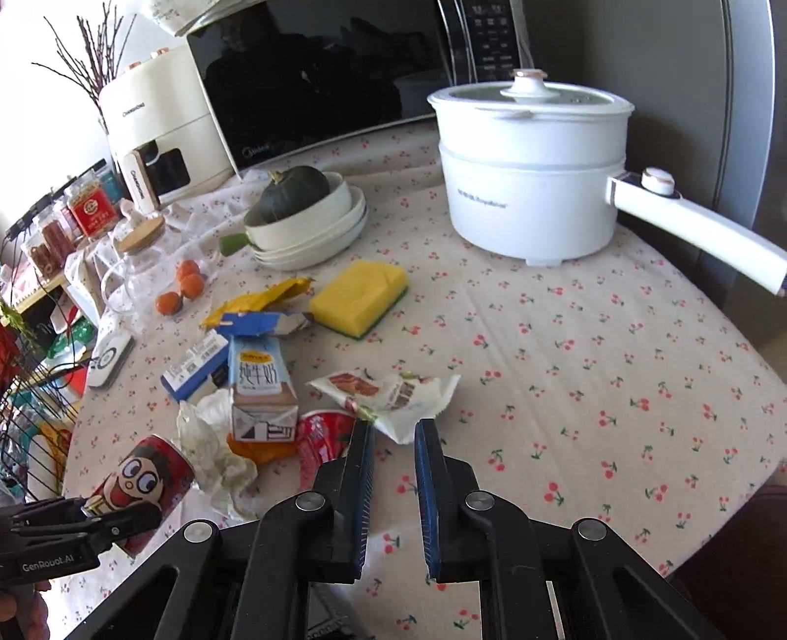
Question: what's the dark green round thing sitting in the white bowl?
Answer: a squash or pumpkin

Question: Tell me how far it is between the torn white snack wrapper at (x=394, y=394) and the white electric pot at (x=531, y=168). Give it in cm. Roughly is fine.
Answer: 23 cm

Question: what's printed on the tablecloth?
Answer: small red cherry-like motifs

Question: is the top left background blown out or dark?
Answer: blown out, very bright

